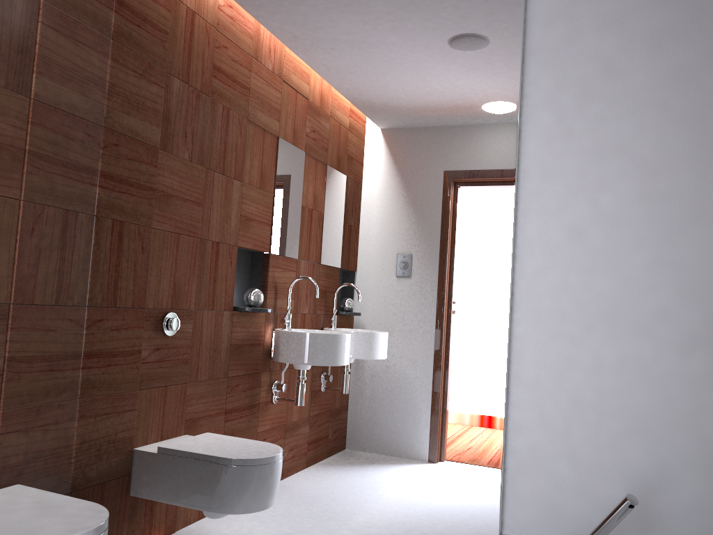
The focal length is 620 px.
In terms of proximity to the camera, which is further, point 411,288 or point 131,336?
point 131,336

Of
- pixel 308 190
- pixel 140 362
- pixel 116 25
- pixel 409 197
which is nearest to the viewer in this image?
pixel 409 197

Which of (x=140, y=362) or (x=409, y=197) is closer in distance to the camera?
(x=409, y=197)

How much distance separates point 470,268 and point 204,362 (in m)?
0.89

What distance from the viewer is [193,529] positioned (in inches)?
75.2

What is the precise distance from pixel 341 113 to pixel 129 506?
4.66ft

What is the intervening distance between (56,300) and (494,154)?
1.46 metres

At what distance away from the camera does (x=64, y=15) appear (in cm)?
201

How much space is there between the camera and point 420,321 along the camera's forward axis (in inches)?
66.8

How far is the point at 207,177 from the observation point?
200cm

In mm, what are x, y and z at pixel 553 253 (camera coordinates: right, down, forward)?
(513, -35, 1604)

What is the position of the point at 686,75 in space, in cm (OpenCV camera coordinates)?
(81, -47, 152)

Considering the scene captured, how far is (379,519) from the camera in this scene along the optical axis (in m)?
1.69

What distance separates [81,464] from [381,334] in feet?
3.83

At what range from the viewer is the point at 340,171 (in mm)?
1827

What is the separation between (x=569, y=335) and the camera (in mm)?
1572

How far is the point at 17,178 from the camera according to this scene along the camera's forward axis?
188 centimetres

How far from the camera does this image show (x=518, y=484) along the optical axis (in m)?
1.59

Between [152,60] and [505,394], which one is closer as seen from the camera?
[505,394]

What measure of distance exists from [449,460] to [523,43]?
1141 mm

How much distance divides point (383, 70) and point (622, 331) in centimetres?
98

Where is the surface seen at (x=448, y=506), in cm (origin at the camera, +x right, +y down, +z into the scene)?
(24, 63, 163)

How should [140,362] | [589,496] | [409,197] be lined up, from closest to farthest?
[589,496]
[409,197]
[140,362]
